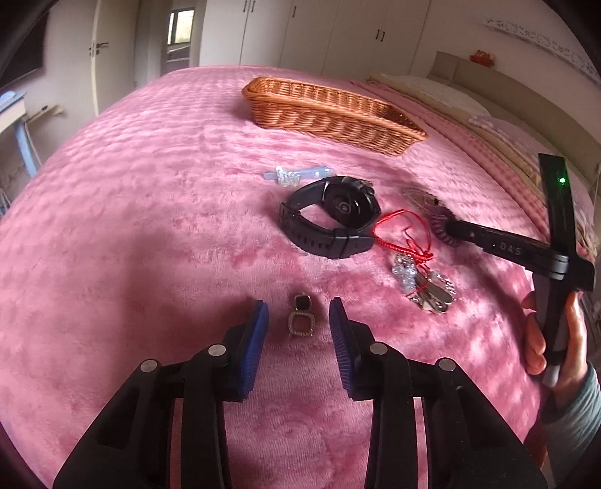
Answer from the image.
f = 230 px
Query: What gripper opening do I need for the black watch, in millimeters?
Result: 73
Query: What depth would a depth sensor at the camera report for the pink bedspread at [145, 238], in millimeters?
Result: 139
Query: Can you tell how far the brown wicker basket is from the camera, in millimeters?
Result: 275
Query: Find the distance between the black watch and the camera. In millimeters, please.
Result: 175
